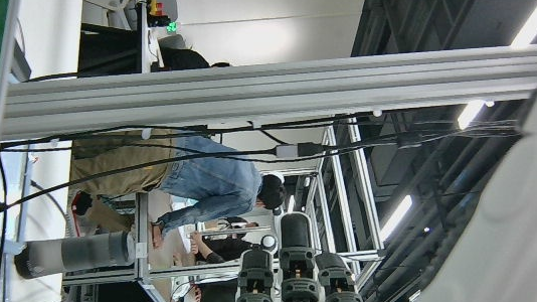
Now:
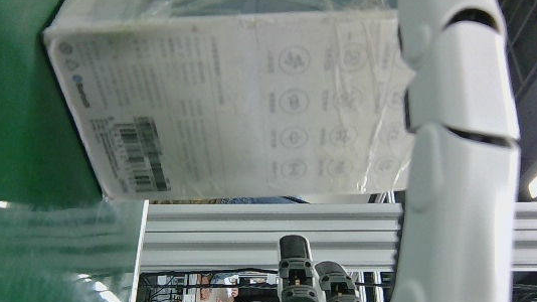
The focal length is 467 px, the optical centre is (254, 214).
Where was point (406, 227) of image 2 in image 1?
on the gripper
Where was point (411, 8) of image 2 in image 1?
out of view
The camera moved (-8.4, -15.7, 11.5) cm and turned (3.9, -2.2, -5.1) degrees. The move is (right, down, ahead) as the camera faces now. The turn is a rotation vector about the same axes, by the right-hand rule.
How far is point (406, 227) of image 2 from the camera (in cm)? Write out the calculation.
Match in image 1: it moves with the camera, so can't triangulate
Depth ≈ 7.1 cm
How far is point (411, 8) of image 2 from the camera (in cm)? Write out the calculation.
Match in image 1: out of view, so can't triangulate
Depth ≈ 8.0 cm
